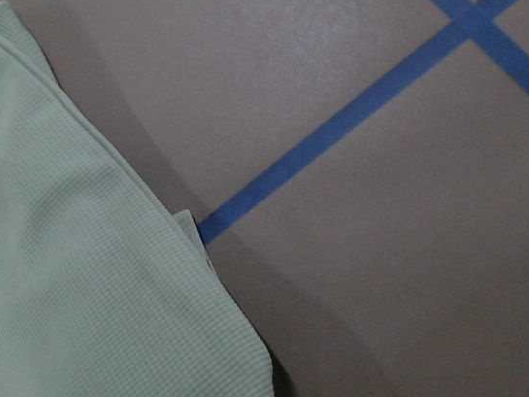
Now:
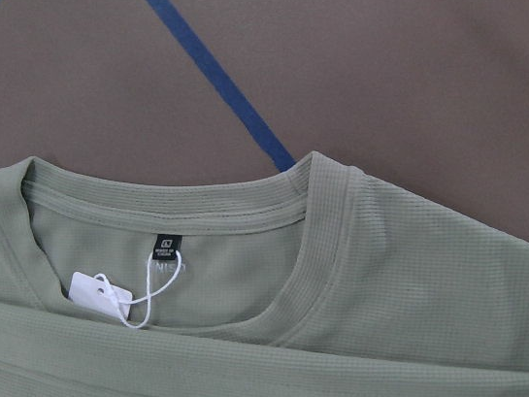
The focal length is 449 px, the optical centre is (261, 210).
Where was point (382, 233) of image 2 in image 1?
out of view
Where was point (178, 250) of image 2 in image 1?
out of view
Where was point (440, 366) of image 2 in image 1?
out of view
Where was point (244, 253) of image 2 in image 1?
out of view
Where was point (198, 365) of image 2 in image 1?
out of view
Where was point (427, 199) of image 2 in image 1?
out of view
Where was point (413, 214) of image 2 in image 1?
out of view
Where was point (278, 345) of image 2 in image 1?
out of view
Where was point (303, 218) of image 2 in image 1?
out of view
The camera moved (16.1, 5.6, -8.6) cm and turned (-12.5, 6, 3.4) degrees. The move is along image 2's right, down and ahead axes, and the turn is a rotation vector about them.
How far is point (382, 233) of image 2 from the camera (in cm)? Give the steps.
Same point in image 1: out of view, so can't triangulate
Depth by eye ≈ 22.7 cm
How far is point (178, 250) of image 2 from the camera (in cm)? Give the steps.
Same point in image 1: out of view, so can't triangulate
Depth by eye ≈ 25.1 cm
